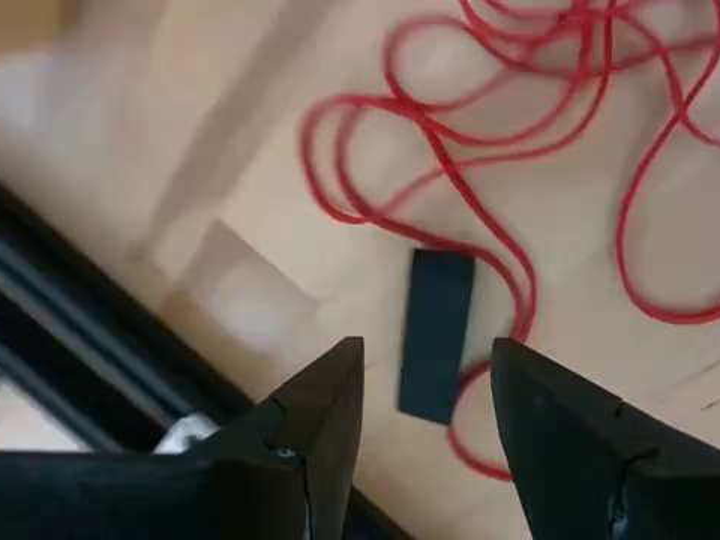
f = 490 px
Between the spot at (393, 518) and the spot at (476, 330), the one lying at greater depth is the spot at (393, 518).
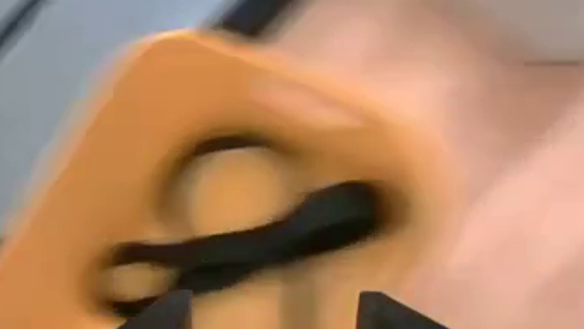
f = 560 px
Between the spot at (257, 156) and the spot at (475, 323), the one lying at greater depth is the spot at (257, 156).
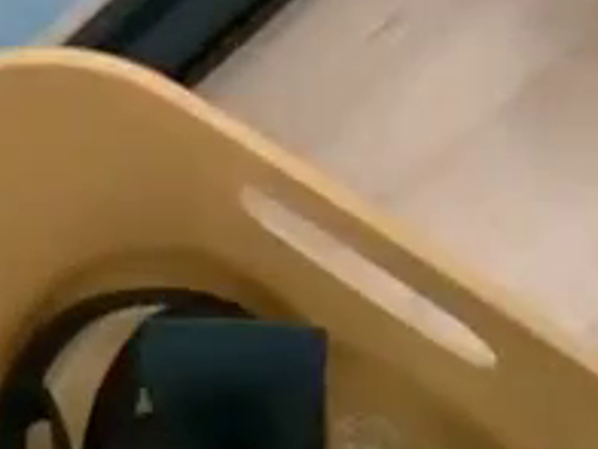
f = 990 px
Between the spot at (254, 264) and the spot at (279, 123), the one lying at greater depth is the spot at (279, 123).
